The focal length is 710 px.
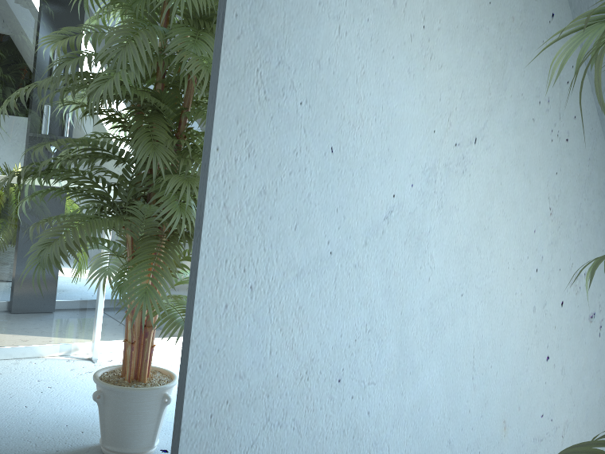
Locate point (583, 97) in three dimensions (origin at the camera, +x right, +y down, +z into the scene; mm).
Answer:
(824, -378, 2019)

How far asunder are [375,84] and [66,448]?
3.13 feet

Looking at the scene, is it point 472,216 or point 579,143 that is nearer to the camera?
point 472,216

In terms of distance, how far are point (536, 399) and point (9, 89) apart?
5.37ft

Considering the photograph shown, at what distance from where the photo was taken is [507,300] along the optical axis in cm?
193

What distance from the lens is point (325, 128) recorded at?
4.91ft

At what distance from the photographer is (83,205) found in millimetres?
1241

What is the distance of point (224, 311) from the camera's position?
141 centimetres

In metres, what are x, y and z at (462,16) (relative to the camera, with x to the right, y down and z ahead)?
(0.39, -0.51, 1.69)

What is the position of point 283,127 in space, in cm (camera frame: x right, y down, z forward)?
(-4, -20, 144)

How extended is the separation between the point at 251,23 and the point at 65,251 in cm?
55

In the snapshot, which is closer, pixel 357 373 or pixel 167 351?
pixel 167 351

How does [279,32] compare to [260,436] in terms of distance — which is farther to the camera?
[260,436]

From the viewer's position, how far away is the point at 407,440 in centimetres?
176

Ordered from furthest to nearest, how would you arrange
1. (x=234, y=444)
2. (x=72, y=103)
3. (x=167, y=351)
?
(x=234, y=444), (x=167, y=351), (x=72, y=103)

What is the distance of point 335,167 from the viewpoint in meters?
1.52

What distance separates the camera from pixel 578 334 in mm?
2144

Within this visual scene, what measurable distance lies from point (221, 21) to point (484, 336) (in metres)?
1.09

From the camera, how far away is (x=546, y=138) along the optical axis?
194cm

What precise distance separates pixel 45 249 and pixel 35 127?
0.21 metres

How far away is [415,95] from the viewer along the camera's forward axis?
1634mm

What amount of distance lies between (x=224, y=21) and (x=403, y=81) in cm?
48

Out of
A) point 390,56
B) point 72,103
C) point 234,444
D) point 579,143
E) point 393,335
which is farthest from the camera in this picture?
point 579,143
